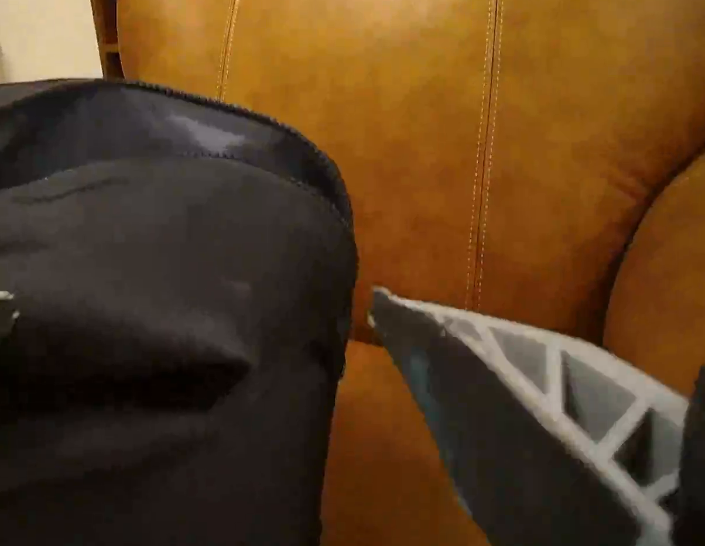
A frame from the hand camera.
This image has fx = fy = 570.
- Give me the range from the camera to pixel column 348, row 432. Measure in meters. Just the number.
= 0.439
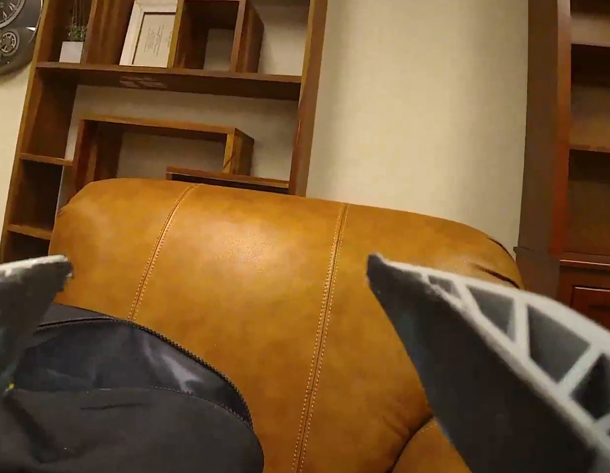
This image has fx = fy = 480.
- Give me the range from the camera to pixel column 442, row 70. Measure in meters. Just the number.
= 1.737
